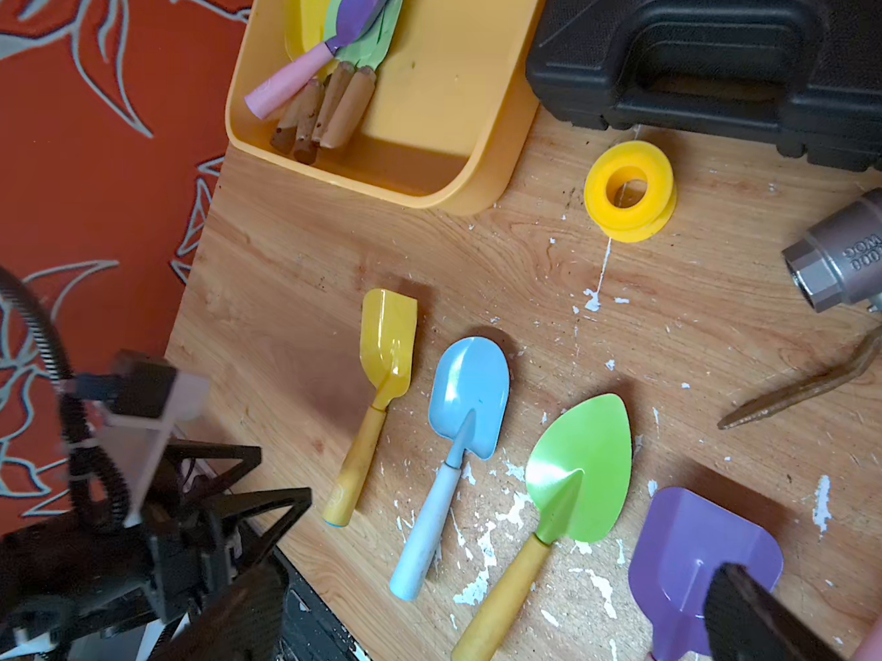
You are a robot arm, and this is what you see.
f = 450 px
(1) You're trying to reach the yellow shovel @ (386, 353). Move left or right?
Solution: left
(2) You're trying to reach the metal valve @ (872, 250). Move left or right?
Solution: right
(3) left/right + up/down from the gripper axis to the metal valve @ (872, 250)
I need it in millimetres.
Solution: 182 millimetres right, 25 millimetres up
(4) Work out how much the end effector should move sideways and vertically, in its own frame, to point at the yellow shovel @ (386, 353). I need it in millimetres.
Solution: 102 millimetres left, 108 millimetres down
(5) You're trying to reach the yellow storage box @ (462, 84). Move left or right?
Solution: left
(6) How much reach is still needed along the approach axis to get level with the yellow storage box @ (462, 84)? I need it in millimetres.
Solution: 401 millimetres
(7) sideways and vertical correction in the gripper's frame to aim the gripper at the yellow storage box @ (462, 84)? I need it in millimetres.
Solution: 33 millimetres left, 97 millimetres up
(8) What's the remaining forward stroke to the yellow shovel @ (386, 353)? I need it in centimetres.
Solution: 29.6 centimetres
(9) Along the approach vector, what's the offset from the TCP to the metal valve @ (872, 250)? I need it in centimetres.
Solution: 15.1 centimetres
